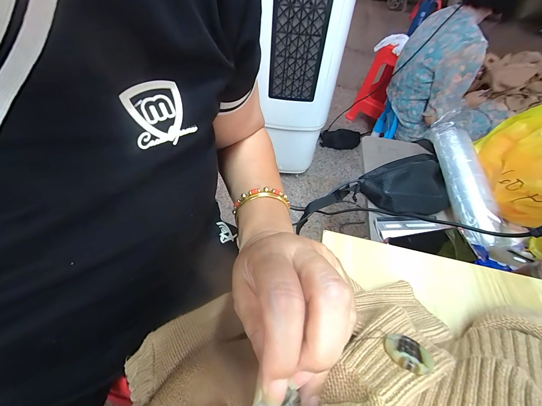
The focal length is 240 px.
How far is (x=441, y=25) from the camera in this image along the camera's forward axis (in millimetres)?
884

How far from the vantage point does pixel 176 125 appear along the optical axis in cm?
15.5

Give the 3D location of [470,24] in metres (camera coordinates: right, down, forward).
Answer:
(0.678, -0.606, 0.824)

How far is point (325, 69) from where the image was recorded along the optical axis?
872 millimetres

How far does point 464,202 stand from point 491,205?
0.137ft

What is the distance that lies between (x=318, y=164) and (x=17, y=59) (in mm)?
1388

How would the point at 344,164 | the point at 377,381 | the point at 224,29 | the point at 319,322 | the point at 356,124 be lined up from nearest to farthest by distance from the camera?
the point at 319,322
the point at 377,381
the point at 224,29
the point at 344,164
the point at 356,124

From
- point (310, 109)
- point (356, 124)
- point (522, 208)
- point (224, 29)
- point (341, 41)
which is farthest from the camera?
point (356, 124)

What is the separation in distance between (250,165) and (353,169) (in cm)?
124.1

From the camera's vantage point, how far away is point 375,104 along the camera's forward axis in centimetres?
162.4

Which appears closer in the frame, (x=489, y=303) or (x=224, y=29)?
(x=224, y=29)

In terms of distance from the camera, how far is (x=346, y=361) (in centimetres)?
14.7

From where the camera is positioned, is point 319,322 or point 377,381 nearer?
point 319,322

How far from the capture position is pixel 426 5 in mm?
1244

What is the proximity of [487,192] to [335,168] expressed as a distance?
3.105 feet

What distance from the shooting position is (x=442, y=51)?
0.88 metres

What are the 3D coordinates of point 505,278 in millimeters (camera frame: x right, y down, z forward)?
(254, 82, 262)

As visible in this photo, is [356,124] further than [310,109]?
Yes

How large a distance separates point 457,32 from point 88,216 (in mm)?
1184

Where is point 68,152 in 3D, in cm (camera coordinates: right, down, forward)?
(-10.5, -2.6, 12.6)

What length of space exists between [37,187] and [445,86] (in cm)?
118.9

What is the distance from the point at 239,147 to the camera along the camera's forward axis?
29.1cm

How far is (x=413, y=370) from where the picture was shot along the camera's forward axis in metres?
0.14
